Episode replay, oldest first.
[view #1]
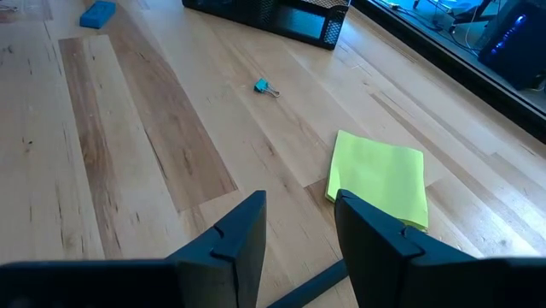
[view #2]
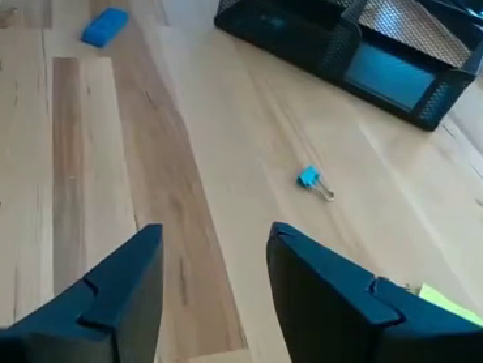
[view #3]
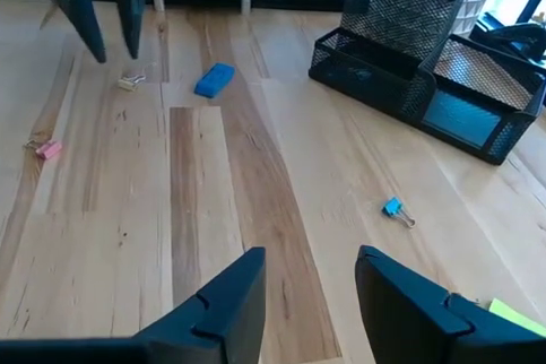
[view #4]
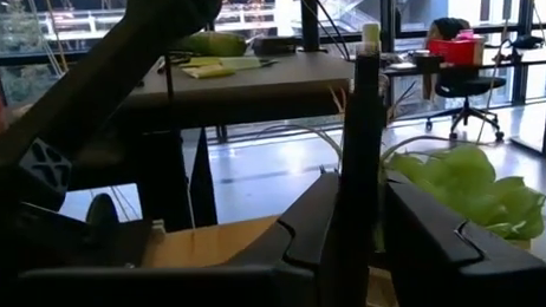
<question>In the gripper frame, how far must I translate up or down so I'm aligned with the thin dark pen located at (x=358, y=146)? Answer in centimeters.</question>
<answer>up by 1.4 centimeters</answer>
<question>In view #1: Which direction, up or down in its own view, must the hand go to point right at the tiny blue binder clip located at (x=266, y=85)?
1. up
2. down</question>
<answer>1.</answer>
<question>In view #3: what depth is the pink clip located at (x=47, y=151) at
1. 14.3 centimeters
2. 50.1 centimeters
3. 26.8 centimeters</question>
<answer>3.</answer>
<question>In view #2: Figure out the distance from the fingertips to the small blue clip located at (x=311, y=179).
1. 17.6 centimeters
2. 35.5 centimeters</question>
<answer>1.</answer>
